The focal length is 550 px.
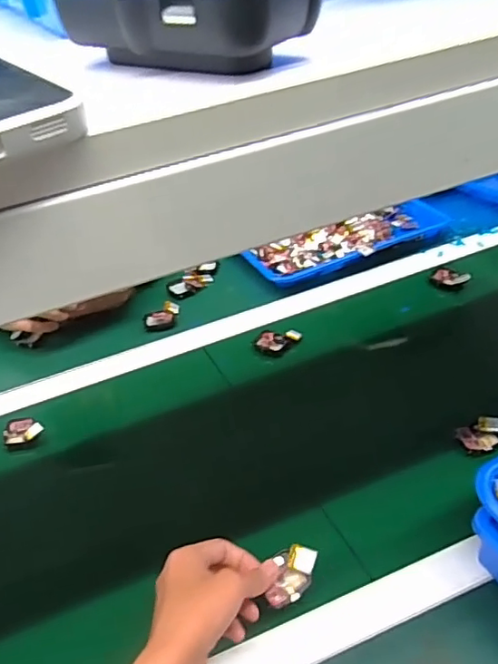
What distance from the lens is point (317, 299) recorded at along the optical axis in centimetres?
82.0

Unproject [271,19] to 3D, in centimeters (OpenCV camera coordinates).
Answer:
(0.6, -10.4, 21.2)

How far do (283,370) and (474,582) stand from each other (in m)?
0.335

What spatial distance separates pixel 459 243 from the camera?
943mm

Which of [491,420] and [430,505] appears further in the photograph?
[491,420]

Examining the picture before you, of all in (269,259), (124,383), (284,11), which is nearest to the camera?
(284,11)

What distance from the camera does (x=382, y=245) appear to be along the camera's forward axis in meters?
0.911

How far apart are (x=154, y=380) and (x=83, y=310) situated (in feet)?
0.552

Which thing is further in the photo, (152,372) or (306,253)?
(306,253)

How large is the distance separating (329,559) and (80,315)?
49.0cm

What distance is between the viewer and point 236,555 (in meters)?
0.453

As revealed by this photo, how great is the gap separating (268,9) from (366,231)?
0.739 metres

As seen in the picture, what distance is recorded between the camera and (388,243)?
3.016 feet

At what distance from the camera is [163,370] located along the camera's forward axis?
0.732 metres

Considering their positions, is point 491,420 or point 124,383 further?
point 124,383

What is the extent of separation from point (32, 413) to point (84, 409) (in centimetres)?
6.5

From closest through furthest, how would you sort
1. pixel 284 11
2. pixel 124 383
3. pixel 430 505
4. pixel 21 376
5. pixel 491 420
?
1. pixel 284 11
2. pixel 430 505
3. pixel 491 420
4. pixel 124 383
5. pixel 21 376

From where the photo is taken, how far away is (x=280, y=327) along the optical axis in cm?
77.6

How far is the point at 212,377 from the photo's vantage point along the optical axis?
0.723 metres

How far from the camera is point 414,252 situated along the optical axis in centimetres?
93.4

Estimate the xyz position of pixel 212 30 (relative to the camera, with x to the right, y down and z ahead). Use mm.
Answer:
(-14, -101, 209)

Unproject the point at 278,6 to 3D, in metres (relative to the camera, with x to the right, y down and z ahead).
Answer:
(0.009, -0.108, 0.212)

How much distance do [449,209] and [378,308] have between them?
294 millimetres
